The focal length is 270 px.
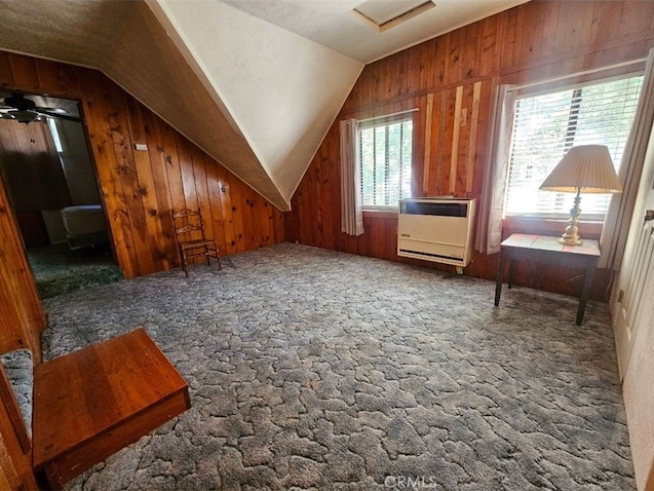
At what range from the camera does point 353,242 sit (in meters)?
3.84

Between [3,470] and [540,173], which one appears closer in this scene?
[3,470]

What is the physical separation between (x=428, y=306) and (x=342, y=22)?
249 centimetres

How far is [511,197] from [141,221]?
3.95 metres

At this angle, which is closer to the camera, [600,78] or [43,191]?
[600,78]

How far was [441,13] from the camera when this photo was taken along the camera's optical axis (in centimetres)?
226

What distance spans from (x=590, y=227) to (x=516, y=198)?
557 mm

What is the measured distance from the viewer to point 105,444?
1.04 metres

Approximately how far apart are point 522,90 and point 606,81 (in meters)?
0.50

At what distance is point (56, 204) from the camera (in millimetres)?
4155

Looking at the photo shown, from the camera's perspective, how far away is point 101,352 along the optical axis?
145 cm

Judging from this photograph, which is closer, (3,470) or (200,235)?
(3,470)

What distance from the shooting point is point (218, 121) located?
272 centimetres

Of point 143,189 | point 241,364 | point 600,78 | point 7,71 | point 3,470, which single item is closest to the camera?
point 3,470

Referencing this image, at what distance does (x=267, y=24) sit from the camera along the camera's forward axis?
215 cm

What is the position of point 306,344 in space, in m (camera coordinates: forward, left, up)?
(1.74, 0.13, -0.64)

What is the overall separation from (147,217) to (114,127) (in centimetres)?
99

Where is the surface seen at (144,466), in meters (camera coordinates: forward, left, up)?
(1.01, 0.69, -0.83)

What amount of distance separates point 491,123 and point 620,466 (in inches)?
94.2

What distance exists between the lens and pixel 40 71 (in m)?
2.44

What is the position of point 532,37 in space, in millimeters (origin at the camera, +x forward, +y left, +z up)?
(2142, -1632, 1653)

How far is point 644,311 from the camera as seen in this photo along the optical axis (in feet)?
3.90

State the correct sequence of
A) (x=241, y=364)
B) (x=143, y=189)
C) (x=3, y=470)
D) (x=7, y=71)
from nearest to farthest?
(x=3, y=470), (x=241, y=364), (x=7, y=71), (x=143, y=189)
